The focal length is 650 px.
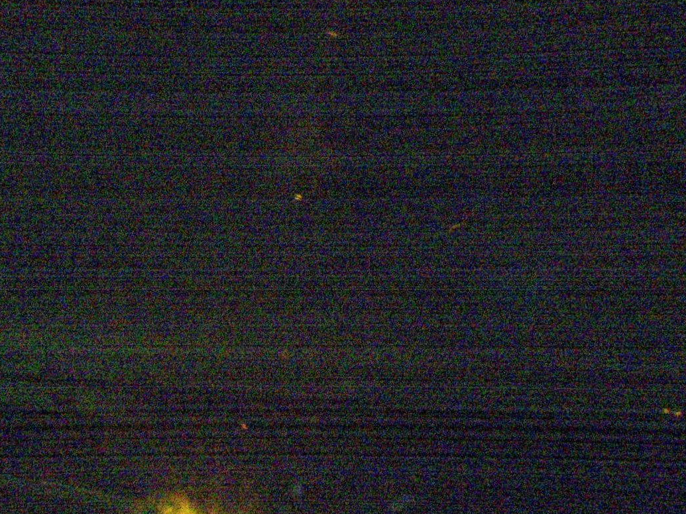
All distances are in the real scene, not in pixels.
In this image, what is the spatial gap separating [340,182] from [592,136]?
1.94 feet

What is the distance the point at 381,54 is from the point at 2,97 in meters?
1.60

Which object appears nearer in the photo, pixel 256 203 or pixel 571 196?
pixel 571 196

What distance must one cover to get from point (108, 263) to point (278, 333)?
2.14 feet

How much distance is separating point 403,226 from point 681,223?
0.57 m

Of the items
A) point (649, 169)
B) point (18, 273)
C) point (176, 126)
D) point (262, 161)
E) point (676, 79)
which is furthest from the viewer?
point (18, 273)

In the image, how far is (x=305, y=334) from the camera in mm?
1684

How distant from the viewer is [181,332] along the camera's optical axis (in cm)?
202

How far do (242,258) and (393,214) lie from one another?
45 centimetres

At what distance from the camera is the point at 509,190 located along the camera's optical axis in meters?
1.55

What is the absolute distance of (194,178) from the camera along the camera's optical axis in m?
2.01

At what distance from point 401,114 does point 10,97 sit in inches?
63.3

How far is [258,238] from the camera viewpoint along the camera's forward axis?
1798 mm

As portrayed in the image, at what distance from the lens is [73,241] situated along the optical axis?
6.87ft

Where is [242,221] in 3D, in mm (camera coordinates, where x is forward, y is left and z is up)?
(1876, 294, 98)

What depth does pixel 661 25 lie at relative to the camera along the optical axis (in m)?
1.43

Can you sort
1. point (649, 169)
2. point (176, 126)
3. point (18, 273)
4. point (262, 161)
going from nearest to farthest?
point (649, 169)
point (262, 161)
point (176, 126)
point (18, 273)

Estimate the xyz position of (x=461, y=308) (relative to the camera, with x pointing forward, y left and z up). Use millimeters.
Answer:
(1566, -271, -118)

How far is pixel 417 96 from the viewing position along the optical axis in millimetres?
1715

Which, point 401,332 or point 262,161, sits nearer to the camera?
point 401,332

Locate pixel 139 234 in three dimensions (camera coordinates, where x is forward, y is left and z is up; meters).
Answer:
(1.99, 0.64, 0.07)

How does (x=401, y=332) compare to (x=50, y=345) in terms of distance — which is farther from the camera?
(x=50, y=345)

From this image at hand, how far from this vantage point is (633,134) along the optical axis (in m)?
1.41
